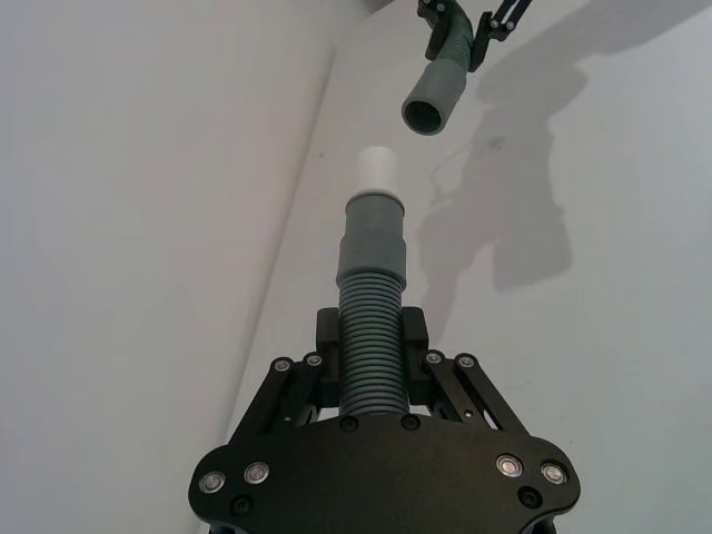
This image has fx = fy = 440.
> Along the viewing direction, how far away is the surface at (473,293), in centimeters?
About 33.9 centimeters.
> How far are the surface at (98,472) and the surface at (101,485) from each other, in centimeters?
About 1.1 centimeters.
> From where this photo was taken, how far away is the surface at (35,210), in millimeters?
About 325 millimeters.
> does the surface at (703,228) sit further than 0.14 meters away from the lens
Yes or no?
Yes.
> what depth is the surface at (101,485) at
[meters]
About 0.343 meters.
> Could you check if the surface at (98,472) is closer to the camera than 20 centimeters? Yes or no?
No.
